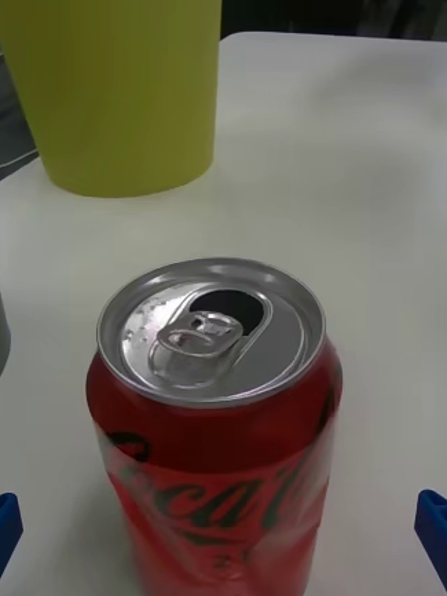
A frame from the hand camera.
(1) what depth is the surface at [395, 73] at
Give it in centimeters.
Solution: 74.2 centimeters
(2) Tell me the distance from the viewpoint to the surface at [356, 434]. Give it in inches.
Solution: 10.2 inches
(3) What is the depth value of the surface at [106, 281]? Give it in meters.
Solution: 0.369 meters
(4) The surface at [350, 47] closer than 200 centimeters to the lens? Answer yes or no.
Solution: Yes
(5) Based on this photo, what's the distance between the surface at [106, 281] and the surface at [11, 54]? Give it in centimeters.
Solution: 18.9 centimeters
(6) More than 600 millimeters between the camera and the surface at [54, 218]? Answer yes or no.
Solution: No
